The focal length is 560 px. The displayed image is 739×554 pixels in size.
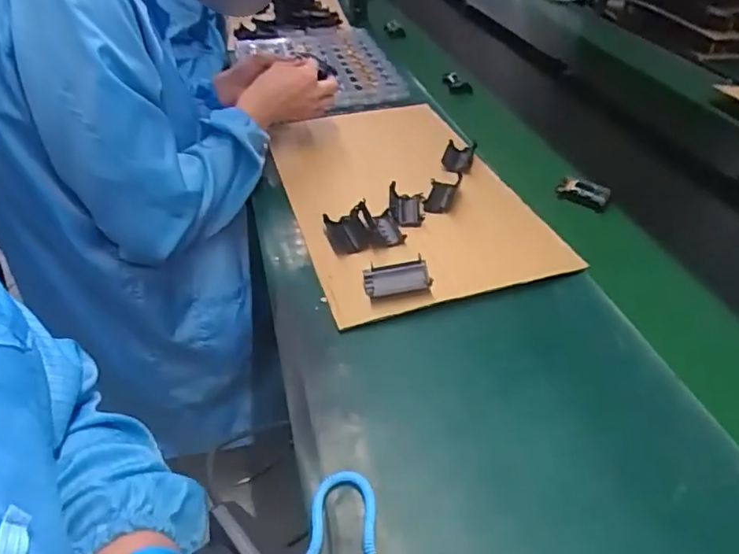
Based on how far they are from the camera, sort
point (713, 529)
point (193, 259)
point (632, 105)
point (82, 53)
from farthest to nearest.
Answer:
1. point (632, 105)
2. point (193, 259)
3. point (82, 53)
4. point (713, 529)

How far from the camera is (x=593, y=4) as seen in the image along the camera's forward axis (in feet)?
5.665

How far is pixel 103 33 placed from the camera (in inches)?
23.59

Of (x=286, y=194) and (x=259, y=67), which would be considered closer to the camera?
(x=286, y=194)

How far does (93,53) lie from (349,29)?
865 mm

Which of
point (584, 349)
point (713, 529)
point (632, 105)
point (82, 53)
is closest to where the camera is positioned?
point (713, 529)

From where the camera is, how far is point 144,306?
81.5cm

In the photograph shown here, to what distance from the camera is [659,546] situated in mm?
399

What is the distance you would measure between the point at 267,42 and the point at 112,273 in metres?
0.730

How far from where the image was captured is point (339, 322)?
580 mm

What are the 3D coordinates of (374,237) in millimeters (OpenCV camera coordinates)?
(6, -48, 682)

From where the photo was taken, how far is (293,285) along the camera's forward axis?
63.4 centimetres

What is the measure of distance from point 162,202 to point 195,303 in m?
0.232

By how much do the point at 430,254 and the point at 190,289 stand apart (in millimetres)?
370

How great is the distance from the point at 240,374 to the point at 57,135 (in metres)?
0.466

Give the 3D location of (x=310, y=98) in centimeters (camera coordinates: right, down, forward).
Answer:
(-8.8, -26.6, 84.0)

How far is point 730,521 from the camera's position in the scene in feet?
1.333

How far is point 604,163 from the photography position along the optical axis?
1453 mm

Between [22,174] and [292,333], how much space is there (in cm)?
40.0

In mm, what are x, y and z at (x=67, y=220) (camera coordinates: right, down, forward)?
(-380, -71, 724)

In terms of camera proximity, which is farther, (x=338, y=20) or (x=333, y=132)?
(x=338, y=20)

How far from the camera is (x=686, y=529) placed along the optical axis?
0.406m

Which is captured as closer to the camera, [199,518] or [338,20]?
[199,518]
